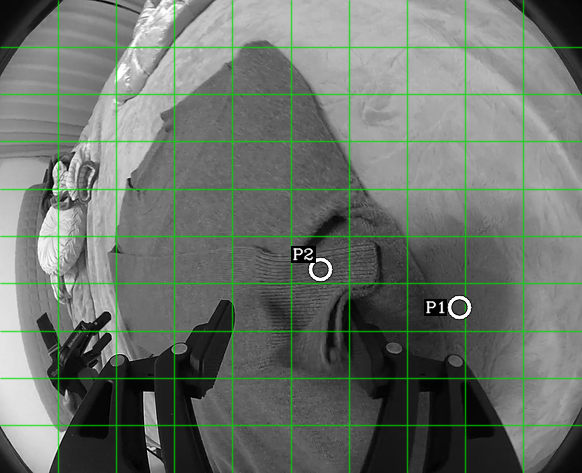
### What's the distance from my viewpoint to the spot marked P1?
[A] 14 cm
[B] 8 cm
B

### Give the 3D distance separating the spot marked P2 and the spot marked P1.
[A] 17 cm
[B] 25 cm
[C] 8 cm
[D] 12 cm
C

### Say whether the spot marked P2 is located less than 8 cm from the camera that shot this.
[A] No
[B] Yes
A

